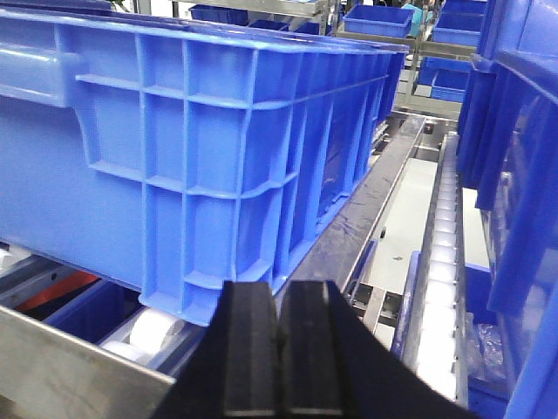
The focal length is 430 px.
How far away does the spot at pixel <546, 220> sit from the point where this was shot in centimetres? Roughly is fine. 24
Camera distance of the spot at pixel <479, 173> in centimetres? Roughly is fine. 56
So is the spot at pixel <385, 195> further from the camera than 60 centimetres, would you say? no
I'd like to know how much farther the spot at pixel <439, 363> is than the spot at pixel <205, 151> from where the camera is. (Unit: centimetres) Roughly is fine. 6
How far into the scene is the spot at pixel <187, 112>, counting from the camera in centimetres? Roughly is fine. 21
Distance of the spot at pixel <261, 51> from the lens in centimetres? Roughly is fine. 20
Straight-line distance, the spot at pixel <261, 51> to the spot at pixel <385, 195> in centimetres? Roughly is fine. 30
